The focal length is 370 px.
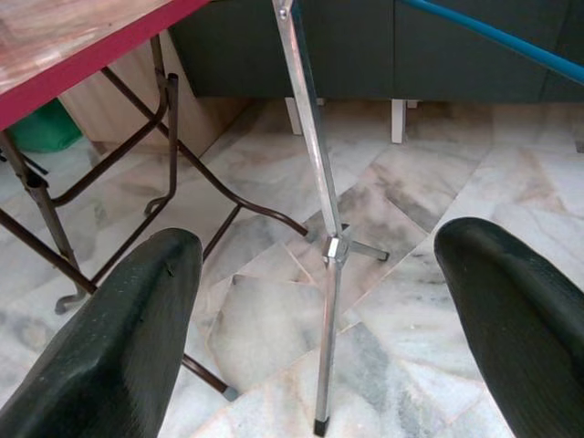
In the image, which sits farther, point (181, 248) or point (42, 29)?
point (42, 29)

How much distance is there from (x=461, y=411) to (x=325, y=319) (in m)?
0.320

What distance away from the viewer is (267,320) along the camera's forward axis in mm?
910

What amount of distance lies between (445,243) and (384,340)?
2.582ft

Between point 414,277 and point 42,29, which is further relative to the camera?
point 414,277

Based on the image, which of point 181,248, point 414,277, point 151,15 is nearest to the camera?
point 181,248

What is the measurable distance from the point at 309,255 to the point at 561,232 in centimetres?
64.0

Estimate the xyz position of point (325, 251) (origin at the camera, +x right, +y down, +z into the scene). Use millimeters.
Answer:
(49, 56, 631)

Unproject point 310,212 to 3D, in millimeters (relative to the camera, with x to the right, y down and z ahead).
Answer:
(43, -20, 1147)

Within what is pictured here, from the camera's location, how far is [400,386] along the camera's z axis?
0.749 meters

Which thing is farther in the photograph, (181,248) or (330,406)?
(330,406)

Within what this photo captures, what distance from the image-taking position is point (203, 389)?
82.2cm

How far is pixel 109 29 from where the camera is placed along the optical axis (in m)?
0.364

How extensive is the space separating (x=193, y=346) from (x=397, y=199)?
2.295 ft

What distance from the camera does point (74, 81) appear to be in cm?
33.6

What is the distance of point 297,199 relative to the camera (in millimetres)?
1203

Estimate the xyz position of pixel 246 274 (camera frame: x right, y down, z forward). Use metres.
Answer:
(-0.138, 0.154, 1.026)

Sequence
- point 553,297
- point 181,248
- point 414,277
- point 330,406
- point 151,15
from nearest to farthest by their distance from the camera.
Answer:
point 553,297
point 181,248
point 151,15
point 330,406
point 414,277

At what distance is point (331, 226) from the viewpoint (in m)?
0.621

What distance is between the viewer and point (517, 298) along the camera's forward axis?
0.069 metres

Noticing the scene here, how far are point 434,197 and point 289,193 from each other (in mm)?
452

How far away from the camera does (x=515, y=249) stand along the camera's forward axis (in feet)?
0.251

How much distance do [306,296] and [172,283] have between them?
2.893ft
